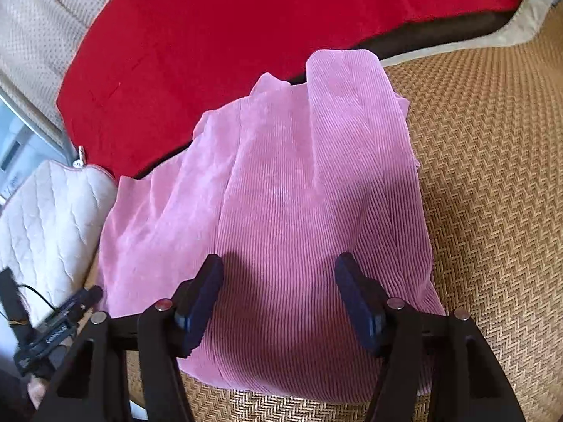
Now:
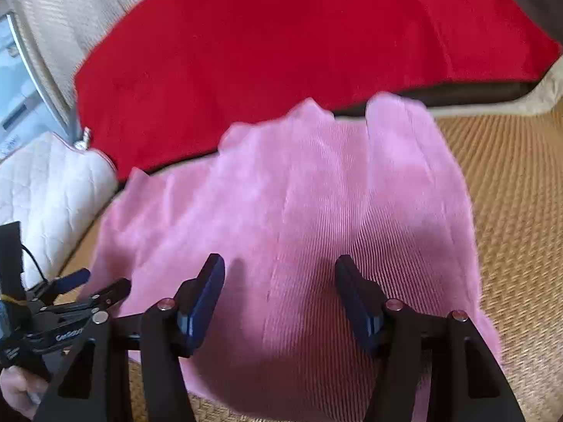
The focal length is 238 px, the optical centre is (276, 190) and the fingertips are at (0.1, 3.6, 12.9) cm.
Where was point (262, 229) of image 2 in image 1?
[208, 212]
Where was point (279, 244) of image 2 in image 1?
[219, 224]
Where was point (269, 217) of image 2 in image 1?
[213, 200]
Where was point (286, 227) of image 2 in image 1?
[226, 206]
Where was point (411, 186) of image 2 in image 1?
[350, 148]
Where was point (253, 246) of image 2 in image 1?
[202, 229]
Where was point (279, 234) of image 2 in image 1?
[220, 214]
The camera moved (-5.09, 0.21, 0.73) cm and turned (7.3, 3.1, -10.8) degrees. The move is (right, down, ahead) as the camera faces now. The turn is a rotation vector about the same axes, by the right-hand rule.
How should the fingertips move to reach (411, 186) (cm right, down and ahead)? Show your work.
In image 1: (350, 148)
Lens distortion: too large to triangulate
Depth by eye ~ 13.5 cm
Right of the camera ~ 8.7 cm
Down from the camera ~ -0.3 cm
From the fingertips = (right, down, depth) - fingertips = (8.7, -0.3, 13.5) - (0.1, 3.6, 12.9) = (8.6, -3.9, 0.6) cm
Is that point where the fingertips would close? no
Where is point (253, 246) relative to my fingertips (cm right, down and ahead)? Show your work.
In image 1: (202, 229)
Lens distortion: small
Without the rotation = (202, 229) rotated by (-7.3, -3.1, 10.8) degrees = (176, 245)
Parallax in x = 176 - 253 = -77 px
Pixels from centre = 176 - 276 = -100 px
Depth = (focal length * move right - pixels from centre * move ahead) / parallax = (238 * (-5.09) - (-100) * 0.73) / (-77) = (-1211.42 - (-73)) / (-77) = -1138.42 / (-77) = 14.8 cm
Right of the camera = (x - centre x) * depth / focal length = (253 - 276) * 14.8 / 238 = -1.4 cm
Down from the camera = (y - centre y) * depth / focal length = (246 - 190) * 14.8 / 238 = 3.5 cm
From the fingertips = (right, down, depth) - fingertips = (-1.4, 3.5, 14.8) - (0.1, 3.6, 12.9) = (-1.5, -0.1, 1.9) cm
Is that point where the fingertips would close? no
